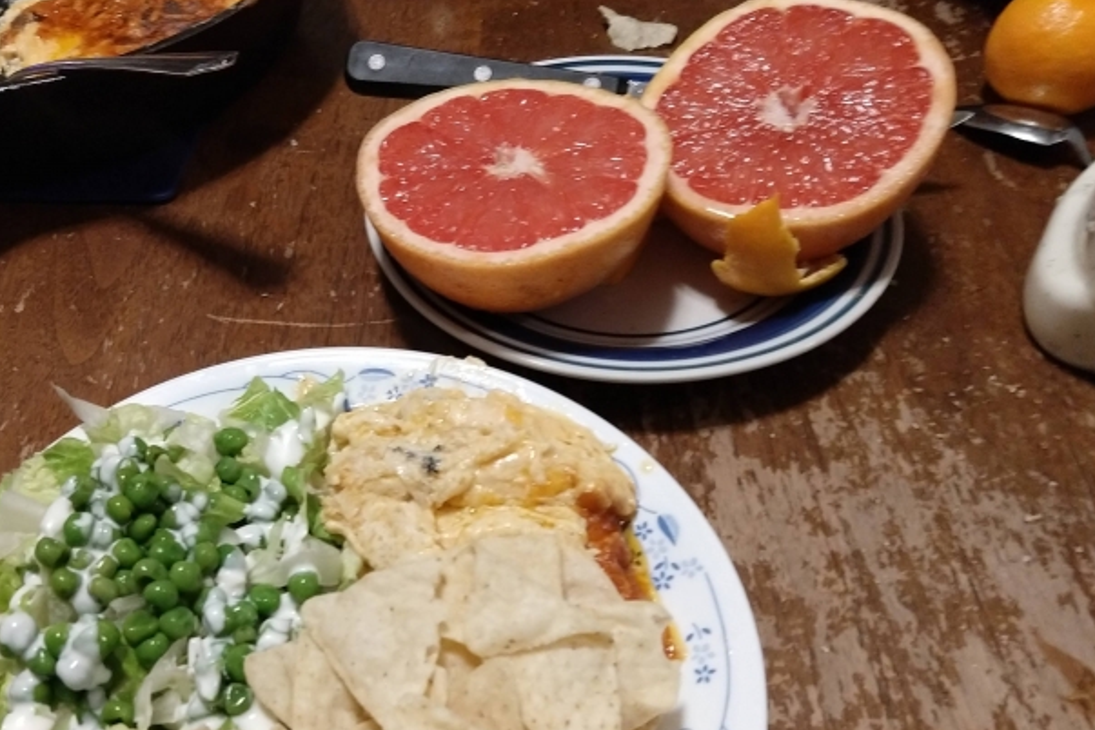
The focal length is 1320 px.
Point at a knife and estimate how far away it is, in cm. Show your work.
Pixel: (458, 71)
Endpoints: (345, 68), (643, 82)
Size in the image = √((643 − 345)² + (82 − 68)²) = 298 px
Real size ≈ 11.5 cm
Distance = focal length × real size ÷ size in the image = 1320 × 11.5 ÷ 298 = 50.9 cm
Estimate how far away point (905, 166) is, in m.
0.43
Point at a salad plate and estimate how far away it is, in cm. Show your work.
Pixel: (663, 304)
Endpoints: (416, 307), (881, 293)
Size in the image = √((881 − 416)² + (307 − 293)²) = 465 px
Real size ≈ 15.7 cm
Distance = focal length × real size ÷ size in the image = 1320 × 15.7 ÷ 465 = 44.6 cm
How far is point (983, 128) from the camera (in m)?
0.51
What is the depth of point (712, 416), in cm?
44.7
